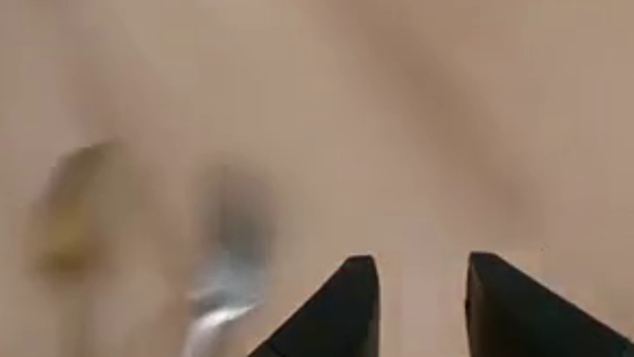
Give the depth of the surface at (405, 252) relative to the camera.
Around 25.3 centimeters.
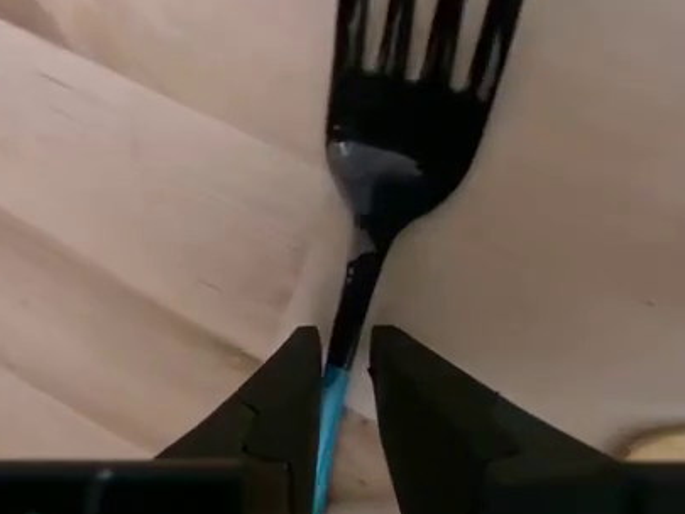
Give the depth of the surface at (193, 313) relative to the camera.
Around 10.1 centimeters.
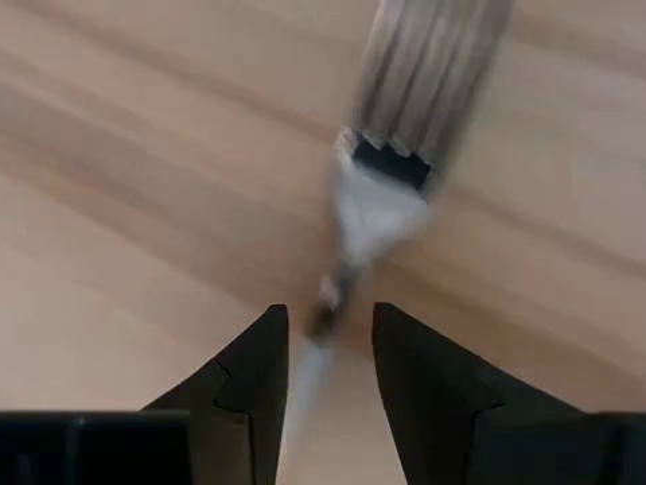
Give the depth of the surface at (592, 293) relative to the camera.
Around 10.8 centimeters.
